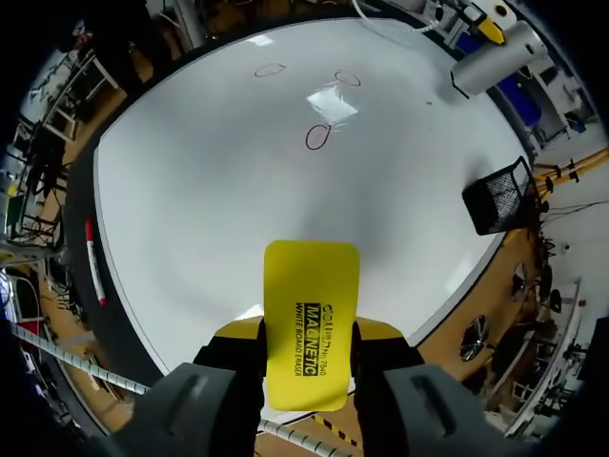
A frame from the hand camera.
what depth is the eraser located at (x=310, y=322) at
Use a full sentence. The camera sees the eraser located at (x=310, y=322) at a depth of 8.8 cm.
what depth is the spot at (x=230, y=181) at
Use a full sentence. The camera sees the spot at (x=230, y=181) at a depth of 20.9 cm.
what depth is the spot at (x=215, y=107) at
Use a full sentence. The camera sees the spot at (x=215, y=107) at a depth of 22.5 cm.
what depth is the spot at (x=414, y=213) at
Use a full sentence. The camera sees the spot at (x=414, y=213) at a depth of 21.0 cm.
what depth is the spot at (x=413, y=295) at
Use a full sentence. The camera sees the spot at (x=413, y=295) at a depth of 19.7 cm.
